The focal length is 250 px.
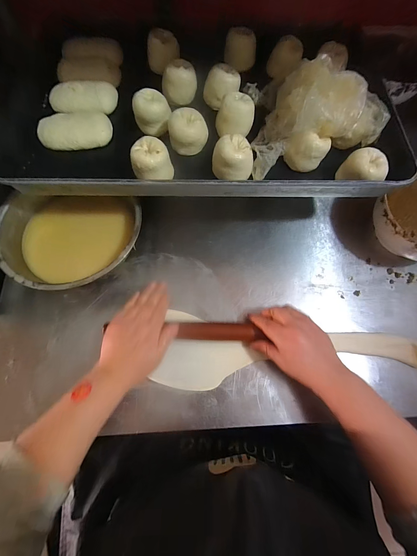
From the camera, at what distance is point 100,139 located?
0.398 meters

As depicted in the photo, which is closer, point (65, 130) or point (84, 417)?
point (84, 417)

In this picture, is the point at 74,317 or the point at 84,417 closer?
the point at 84,417

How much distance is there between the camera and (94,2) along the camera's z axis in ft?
1.663

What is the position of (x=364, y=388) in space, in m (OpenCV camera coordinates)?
(0.186, 0.131, 0.293)

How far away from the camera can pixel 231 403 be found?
0.373m

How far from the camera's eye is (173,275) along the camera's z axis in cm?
44.2

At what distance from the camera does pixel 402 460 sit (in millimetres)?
260

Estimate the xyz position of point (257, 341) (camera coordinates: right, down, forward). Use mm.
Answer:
(76, 97, 381)

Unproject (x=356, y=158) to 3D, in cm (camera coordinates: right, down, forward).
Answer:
(21.2, -17.1, 35.3)

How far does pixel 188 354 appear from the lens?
394 mm

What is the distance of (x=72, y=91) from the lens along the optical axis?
416 mm

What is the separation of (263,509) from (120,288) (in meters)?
0.351

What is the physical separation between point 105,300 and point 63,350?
0.098 meters

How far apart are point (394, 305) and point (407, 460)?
26.3cm

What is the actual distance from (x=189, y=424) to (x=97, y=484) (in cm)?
16.9

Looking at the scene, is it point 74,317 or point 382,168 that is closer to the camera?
point 382,168

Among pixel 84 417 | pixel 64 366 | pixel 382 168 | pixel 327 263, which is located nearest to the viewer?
pixel 84 417

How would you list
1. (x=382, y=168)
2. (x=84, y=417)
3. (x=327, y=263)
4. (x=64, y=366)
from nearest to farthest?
(x=84, y=417), (x=382, y=168), (x=64, y=366), (x=327, y=263)

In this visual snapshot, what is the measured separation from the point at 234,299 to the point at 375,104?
14.43 inches

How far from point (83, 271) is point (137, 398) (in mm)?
229

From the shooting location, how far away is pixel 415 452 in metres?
0.258

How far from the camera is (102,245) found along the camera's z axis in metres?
0.439
